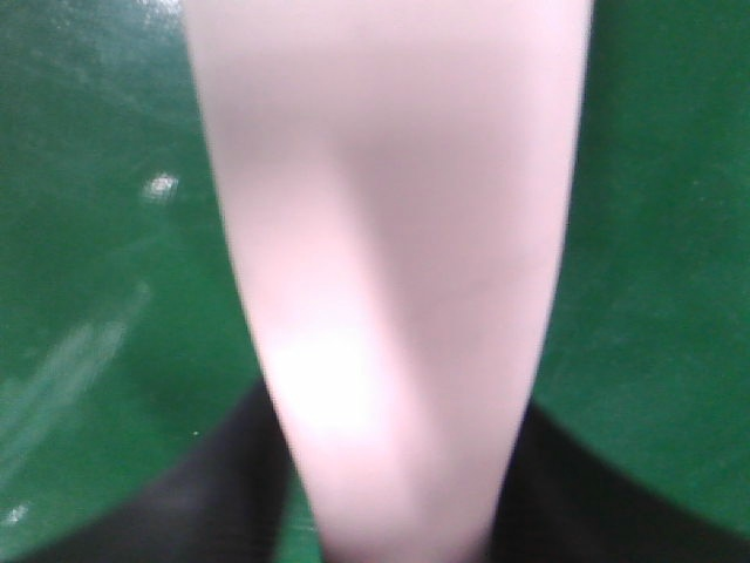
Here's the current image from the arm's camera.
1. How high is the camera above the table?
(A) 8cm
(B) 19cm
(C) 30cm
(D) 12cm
D
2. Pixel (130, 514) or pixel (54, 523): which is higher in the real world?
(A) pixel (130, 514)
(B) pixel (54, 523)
A
